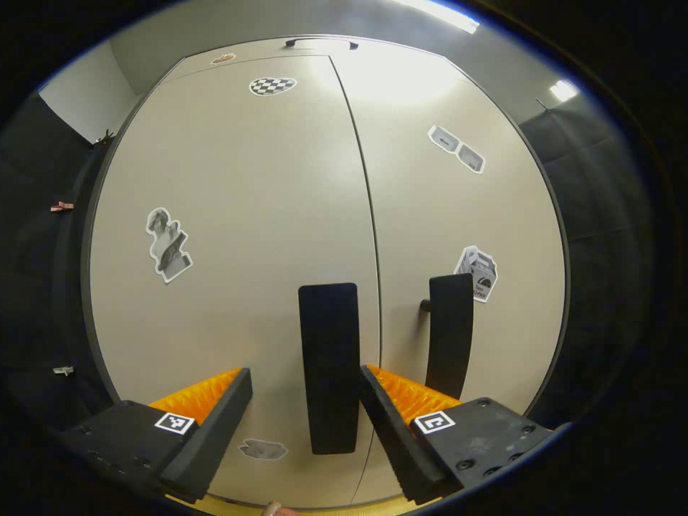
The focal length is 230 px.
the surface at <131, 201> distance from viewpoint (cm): 14.5
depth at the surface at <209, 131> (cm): 16.4
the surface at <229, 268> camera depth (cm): 15.1
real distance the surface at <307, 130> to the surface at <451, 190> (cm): 14.3
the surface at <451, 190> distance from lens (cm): 18.4
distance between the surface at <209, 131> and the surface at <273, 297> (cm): 19.2
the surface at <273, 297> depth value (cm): 15.3
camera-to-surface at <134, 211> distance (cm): 14.4
